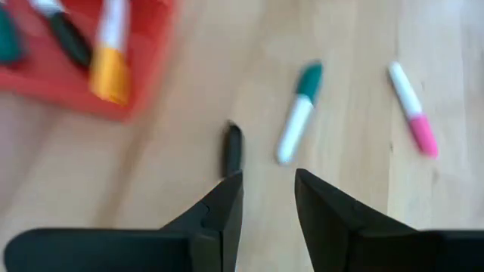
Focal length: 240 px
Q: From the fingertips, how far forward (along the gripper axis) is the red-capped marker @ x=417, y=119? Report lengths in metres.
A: Close to 0.111 metres.
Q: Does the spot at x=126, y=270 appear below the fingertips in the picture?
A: Yes.
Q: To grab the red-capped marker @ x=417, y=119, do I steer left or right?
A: The red-capped marker @ x=417, y=119? right.
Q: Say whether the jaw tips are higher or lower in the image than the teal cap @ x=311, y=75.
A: In the image, the jaw tips appear lower than the teal cap @ x=311, y=75.
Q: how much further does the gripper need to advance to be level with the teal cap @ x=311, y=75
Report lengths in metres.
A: 0.099 metres in the pointing direction.
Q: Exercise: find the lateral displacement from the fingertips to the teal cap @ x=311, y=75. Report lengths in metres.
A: 0.043 metres to the right to line up with the teal cap @ x=311, y=75.
